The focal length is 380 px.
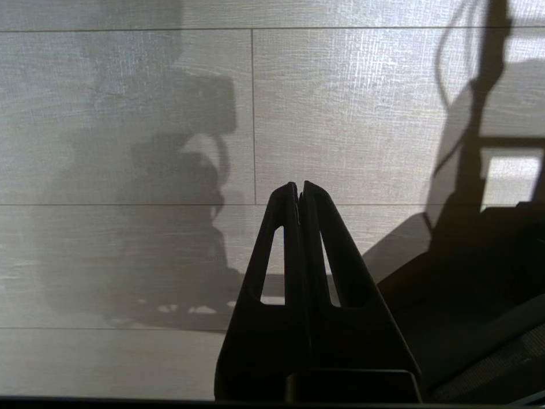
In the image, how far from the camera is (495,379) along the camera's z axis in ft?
0.942

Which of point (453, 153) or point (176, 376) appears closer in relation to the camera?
point (453, 153)

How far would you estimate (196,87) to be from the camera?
15.94 inches

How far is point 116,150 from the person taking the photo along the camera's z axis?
433 millimetres

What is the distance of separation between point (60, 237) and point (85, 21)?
0.265 metres

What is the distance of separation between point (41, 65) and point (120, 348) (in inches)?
15.61

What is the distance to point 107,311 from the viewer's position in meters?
0.528

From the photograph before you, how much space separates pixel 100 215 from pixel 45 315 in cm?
19.7

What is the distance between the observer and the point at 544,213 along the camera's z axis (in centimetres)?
46.0

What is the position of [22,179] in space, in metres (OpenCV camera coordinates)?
(-0.304, -0.030, 0.450)

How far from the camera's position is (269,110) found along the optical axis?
414mm

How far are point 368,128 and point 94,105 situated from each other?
1.003 feet

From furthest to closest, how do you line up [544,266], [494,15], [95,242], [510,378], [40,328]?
[40,328]
[95,242]
[544,266]
[494,15]
[510,378]

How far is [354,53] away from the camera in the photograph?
1.279 feet

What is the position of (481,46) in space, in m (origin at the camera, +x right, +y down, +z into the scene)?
(0.214, -0.161, 0.386)

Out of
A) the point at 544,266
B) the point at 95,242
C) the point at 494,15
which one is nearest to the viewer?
the point at 494,15

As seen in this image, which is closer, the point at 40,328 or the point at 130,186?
the point at 130,186

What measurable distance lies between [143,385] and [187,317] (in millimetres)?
162

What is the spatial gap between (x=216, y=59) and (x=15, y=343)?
1.700 ft

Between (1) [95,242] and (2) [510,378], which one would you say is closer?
(2) [510,378]

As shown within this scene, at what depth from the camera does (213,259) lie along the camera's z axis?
48.9cm

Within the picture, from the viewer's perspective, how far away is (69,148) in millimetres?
433

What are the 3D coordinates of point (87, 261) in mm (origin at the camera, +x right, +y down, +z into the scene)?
(-245, 76, 495)
